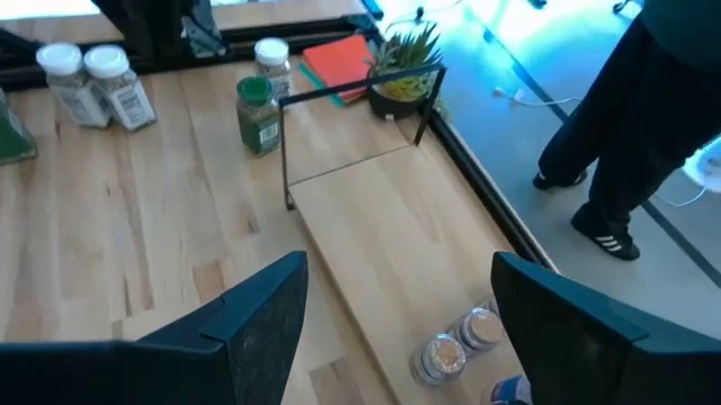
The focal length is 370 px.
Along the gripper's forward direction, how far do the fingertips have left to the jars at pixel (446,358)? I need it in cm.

15.4 centimetres

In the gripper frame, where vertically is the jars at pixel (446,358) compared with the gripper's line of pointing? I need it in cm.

down 18.2 centimetres

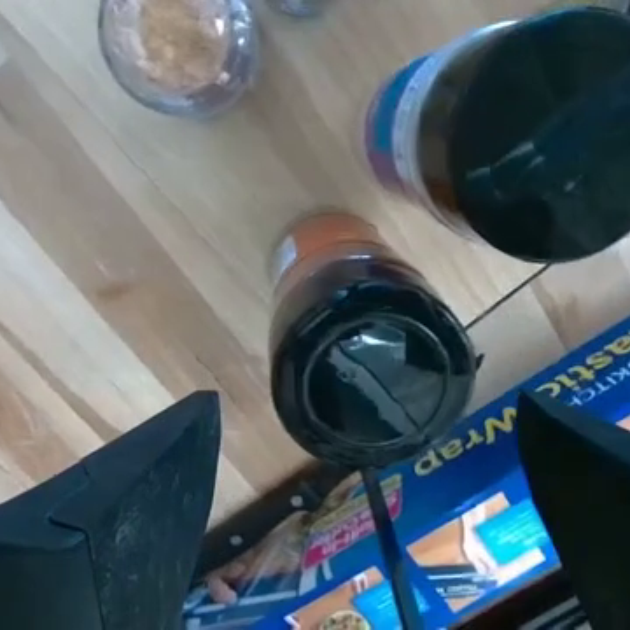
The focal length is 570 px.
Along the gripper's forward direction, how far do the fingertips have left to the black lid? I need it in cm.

1.2 centimetres

